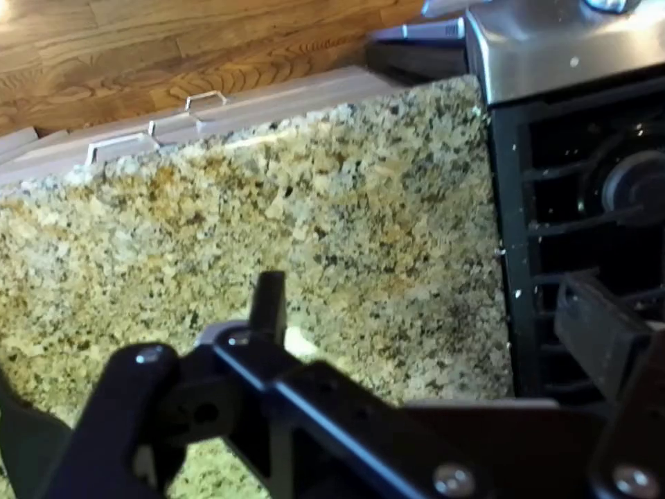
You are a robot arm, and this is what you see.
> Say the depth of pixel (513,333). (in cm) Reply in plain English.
The camera's distance to pixel (513,333) comes out to 58.2 cm.
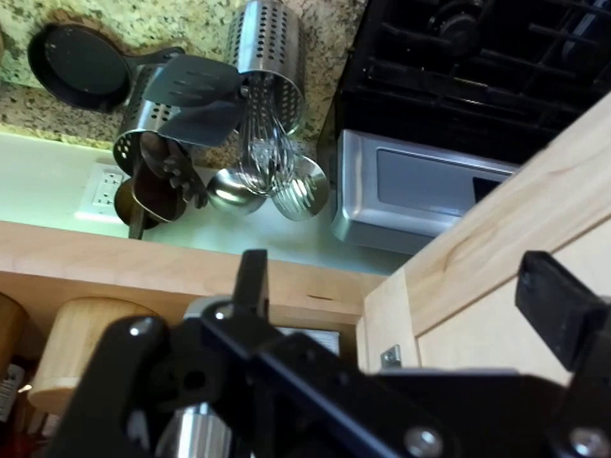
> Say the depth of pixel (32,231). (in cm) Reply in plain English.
The camera's distance to pixel (32,231) comes out to 34.0 cm.
